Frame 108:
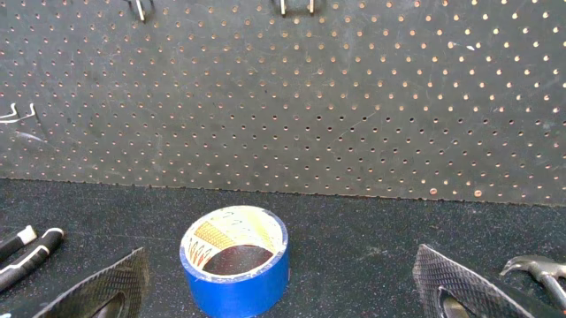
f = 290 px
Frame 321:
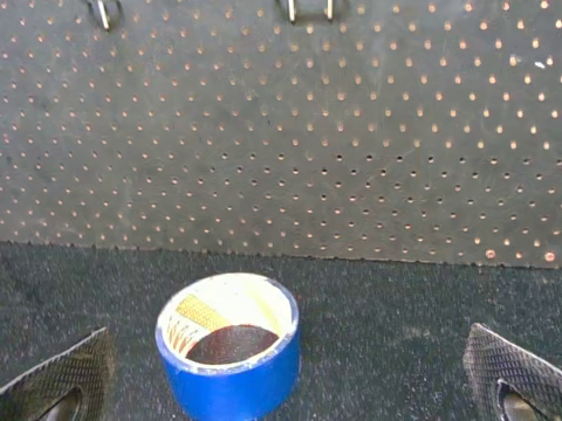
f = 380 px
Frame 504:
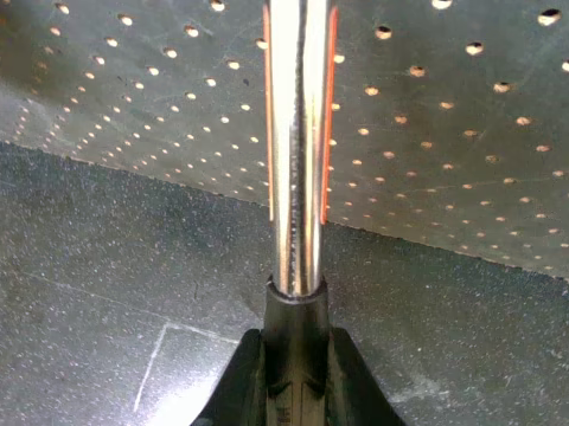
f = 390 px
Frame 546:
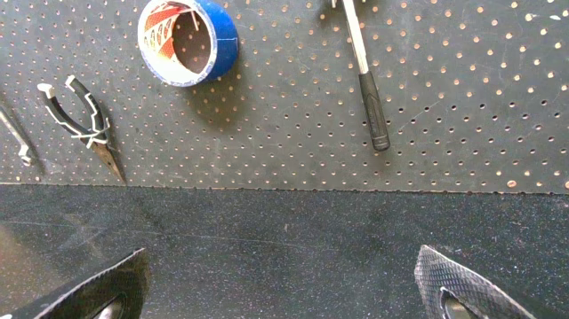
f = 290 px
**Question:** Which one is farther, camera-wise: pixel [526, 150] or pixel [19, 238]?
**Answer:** pixel [19, 238]

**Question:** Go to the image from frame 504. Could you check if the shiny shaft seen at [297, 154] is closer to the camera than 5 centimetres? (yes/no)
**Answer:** No.

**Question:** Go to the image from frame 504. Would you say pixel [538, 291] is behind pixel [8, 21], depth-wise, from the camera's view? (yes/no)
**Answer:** Yes.

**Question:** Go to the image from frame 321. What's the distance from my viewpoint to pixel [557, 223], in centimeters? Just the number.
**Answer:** 32.8

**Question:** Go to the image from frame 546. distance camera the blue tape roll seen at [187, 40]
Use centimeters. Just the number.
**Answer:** 34.1

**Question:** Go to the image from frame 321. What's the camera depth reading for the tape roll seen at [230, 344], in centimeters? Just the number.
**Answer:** 29.1

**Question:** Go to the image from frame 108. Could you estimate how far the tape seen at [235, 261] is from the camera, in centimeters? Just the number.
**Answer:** 28.8

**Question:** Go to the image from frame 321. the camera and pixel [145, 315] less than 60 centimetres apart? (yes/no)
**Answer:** Yes.

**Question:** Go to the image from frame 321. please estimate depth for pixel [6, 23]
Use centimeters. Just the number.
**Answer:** 33.3

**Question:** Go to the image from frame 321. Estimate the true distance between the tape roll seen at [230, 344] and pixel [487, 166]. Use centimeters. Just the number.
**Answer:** 25.5

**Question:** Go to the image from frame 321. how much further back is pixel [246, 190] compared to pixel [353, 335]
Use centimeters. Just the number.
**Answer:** 6.9

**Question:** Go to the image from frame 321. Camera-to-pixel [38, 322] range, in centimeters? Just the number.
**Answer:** 32.3

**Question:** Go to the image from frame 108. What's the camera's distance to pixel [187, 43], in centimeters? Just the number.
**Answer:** 31.9

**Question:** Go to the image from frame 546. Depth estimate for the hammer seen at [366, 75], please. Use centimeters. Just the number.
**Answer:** 30.4

